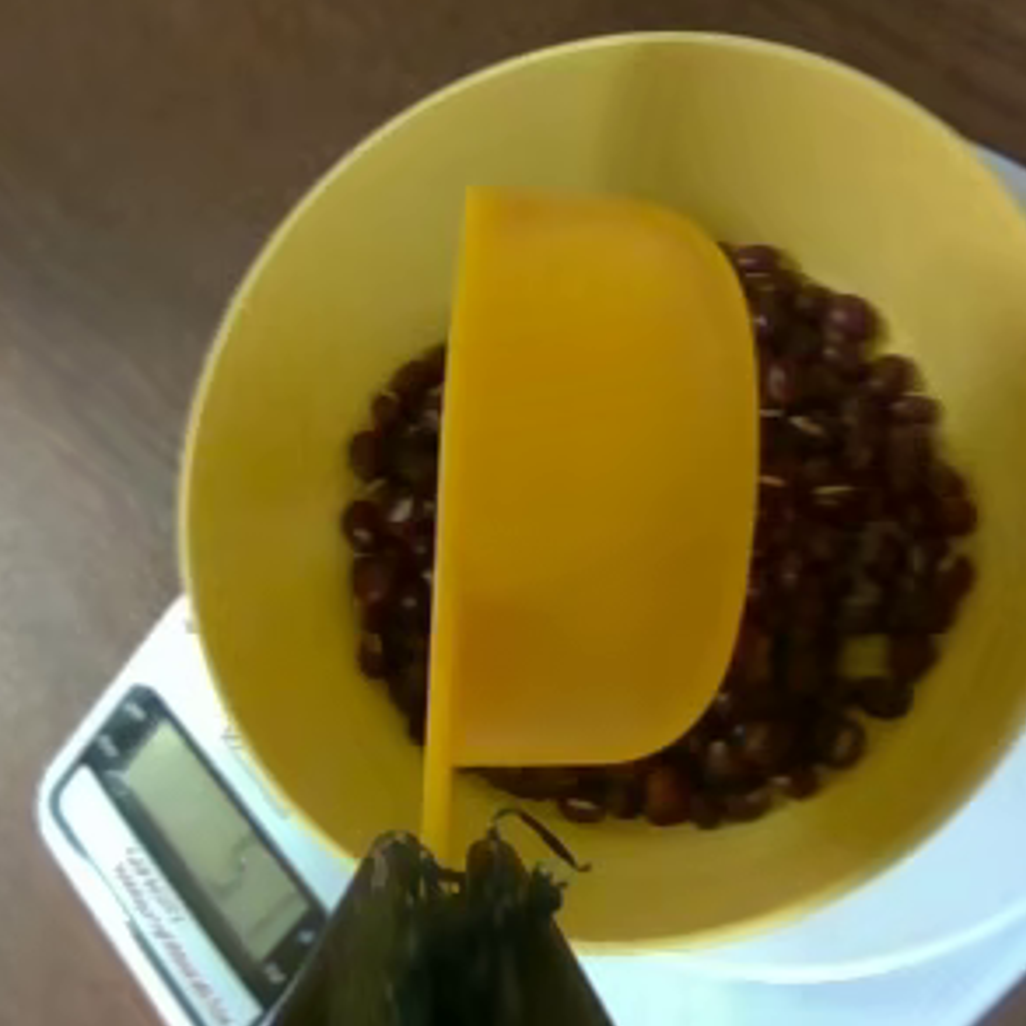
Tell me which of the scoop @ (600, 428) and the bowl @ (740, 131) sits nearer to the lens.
The scoop

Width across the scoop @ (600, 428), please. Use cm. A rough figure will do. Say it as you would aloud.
Three centimetres

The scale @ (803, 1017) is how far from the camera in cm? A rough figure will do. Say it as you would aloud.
Eighteen centimetres

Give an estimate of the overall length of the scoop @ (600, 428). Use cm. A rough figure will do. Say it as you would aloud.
Six centimetres

